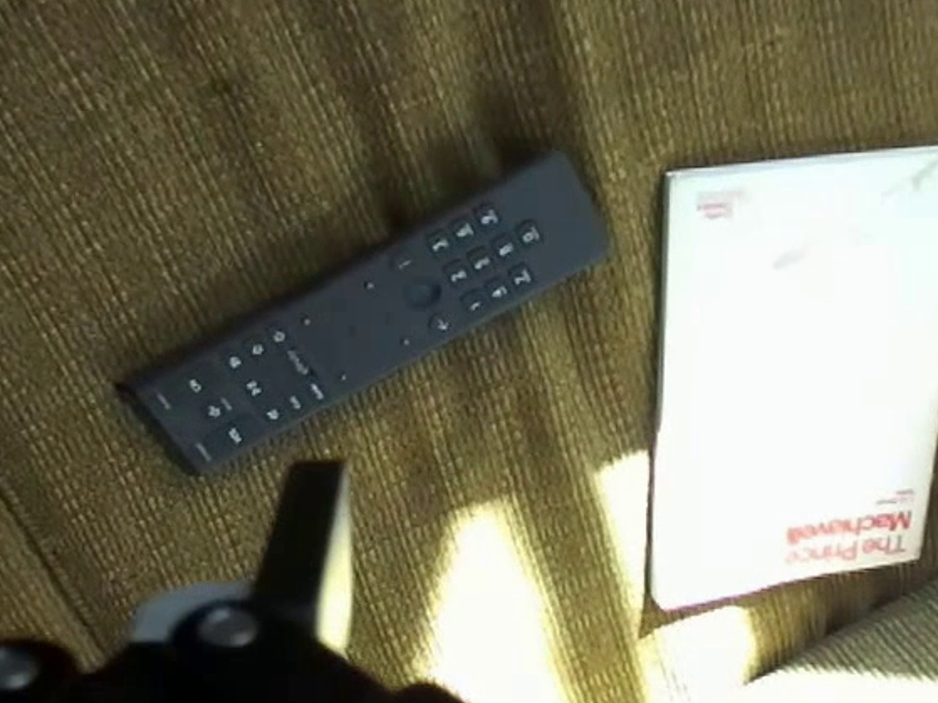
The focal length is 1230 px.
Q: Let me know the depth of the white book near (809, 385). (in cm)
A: 49.4 cm
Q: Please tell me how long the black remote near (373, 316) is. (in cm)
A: 17.3 cm
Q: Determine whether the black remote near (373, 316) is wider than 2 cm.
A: Yep
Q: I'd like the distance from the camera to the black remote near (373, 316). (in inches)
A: 16.9 in
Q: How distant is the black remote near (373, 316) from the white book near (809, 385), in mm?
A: 185 mm
